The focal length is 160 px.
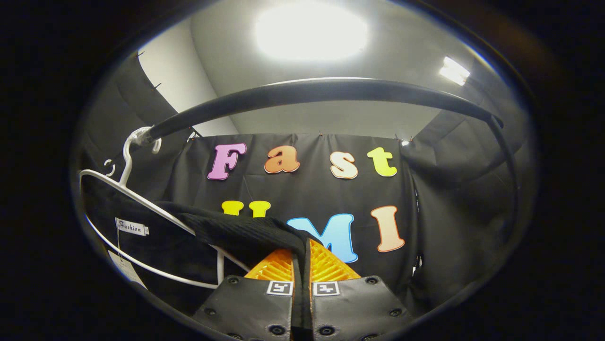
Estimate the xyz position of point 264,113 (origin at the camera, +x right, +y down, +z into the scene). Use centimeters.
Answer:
(-70.5, -122.5, 245.2)

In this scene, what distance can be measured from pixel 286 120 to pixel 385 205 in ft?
7.878

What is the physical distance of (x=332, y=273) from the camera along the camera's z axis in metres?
0.079

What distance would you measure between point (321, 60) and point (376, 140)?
141.8 centimetres

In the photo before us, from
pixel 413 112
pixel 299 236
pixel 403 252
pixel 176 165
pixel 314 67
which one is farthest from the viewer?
pixel 413 112

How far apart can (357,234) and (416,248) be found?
0.377m

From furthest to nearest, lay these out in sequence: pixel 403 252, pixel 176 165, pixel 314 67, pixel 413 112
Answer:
pixel 413 112, pixel 314 67, pixel 176 165, pixel 403 252

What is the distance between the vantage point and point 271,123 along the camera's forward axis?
2672 mm

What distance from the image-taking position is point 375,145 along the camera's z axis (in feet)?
3.603

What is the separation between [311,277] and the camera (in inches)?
2.99

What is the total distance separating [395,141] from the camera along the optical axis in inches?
45.14

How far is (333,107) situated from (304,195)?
209.0 centimetres

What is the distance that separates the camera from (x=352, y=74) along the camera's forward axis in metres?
1.556

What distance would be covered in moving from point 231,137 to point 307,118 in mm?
1768

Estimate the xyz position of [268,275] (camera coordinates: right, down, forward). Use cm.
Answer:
(-2.4, 7.7, 7.8)

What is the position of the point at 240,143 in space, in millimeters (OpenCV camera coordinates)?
(-488, -272, 1080)

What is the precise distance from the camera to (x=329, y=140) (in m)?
1.129

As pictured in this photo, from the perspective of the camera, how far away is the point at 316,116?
98.76 inches

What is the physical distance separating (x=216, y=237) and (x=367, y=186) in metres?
0.856

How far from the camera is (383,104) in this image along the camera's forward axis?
2063 mm

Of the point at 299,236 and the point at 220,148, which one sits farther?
the point at 220,148

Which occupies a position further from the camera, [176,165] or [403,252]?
[176,165]
